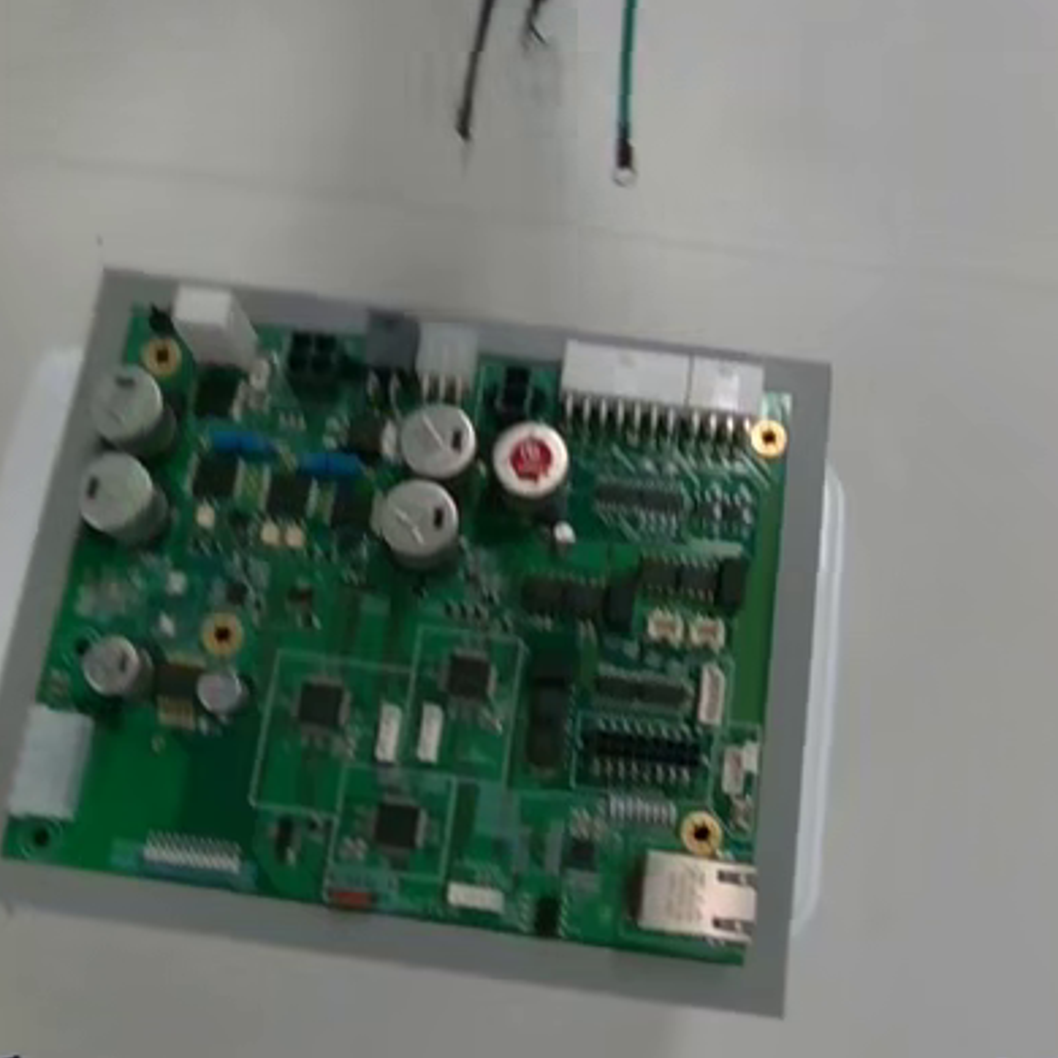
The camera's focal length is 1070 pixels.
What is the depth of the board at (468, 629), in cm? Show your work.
Physical size ≈ 17.3 cm
Endpoints: (68, 566), (767, 677)
Size in pixels = √((767 - 68)² + (677 - 566)²) = 708 px
Depth = focal length × physical size / size in pixels = 1070 × 17.3 / 708 = 26.1 cm
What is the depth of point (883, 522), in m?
0.425
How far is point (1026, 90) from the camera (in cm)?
47.9
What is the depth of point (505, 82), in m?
0.478
